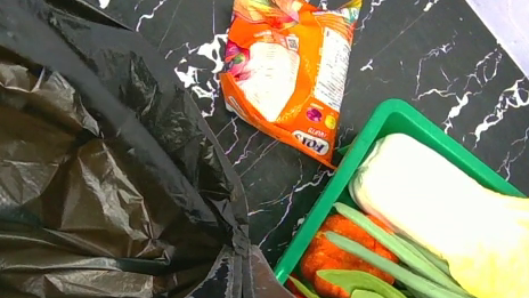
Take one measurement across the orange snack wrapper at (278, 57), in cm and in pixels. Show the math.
Real size ≈ 10.8 cm
Endpoints: (226, 48), (346, 69)
Size in pixels = √((346 - 226)² + (69 - 48)²) = 122 px
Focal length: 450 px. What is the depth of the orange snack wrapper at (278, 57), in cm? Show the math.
Distance = focal length × real size / size in pixels = 450 × 10.8 / 122 = 39.8 cm
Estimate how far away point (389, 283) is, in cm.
34.1
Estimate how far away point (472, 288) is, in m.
0.35
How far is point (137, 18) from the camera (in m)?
0.39
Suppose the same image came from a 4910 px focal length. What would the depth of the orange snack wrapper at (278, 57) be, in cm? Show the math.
Distance = focal length × real size / size in pixels = 4910 × 10.8 / 122 = 434.7 cm
